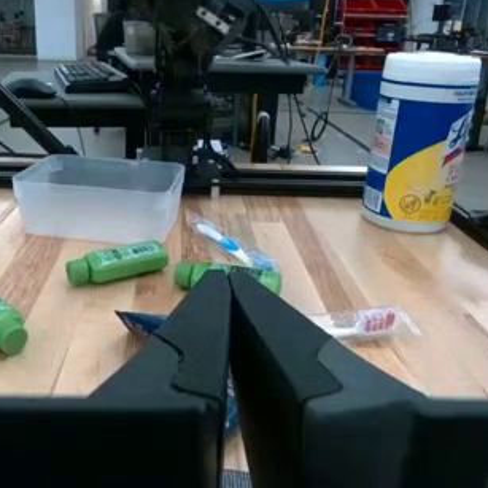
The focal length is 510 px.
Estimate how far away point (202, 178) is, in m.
0.750
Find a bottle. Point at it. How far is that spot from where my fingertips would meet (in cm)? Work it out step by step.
Where the fingertips would meet: pixel (227, 292), depth ≈ 10.9 cm
Bottle: pixel (102, 266), depth ≈ 48.4 cm
Forward = object depth - fingertip depth = 48.4 - 10.9 = 37.5 cm
Right of the fingertips ≈ -8.2 cm
Down from the fingertips ≈ 3.9 cm
Total distance = √(forward² + right² + down²) = √(37.5² + (-8.2)² + 3.9²) = 38.6 cm
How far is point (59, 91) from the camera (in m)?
1.194
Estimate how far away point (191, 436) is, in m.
0.034
